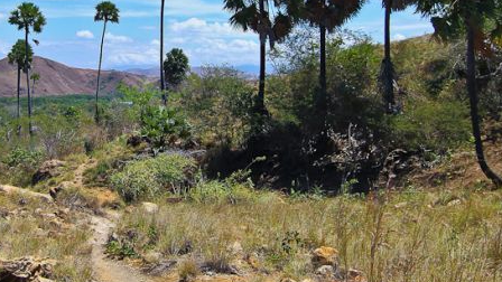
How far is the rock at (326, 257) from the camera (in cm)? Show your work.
Edges: (311, 256), (338, 257)
True span ≈ 35.6 cm
Span in pixels = sqrt((338 - 311)^2 + (257 - 256)^2) = 27 px
Focal length ≈ 530 px
Distance = focal length * true span / span in pixels = 530 * 35.6 / 27 = 698.8 cm
